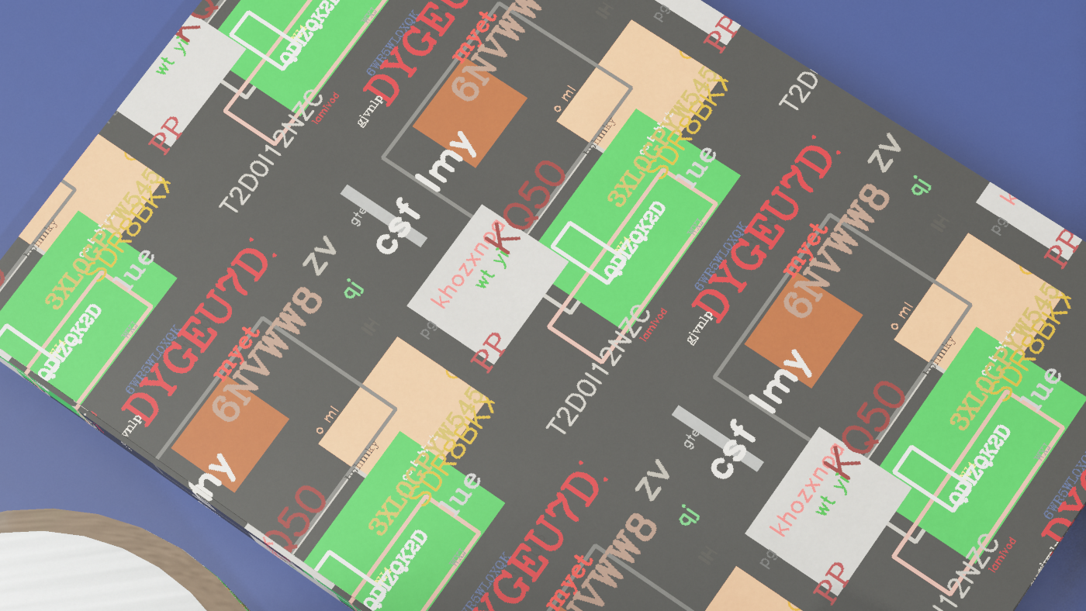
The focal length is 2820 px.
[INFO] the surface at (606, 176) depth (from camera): 49.8 cm.
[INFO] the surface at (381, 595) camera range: 48.0 cm.
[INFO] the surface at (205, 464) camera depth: 48.8 cm.
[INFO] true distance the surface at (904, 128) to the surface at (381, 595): 12.3 cm.
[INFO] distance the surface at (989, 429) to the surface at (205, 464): 13.5 cm.
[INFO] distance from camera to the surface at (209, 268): 49.8 cm.
